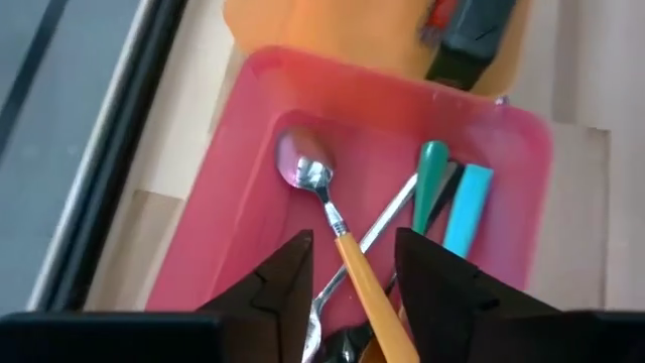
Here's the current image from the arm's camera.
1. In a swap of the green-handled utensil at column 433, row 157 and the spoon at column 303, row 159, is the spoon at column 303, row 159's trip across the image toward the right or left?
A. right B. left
A. right
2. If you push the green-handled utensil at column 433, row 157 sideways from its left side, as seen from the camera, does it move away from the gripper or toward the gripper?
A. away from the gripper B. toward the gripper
A. away from the gripper
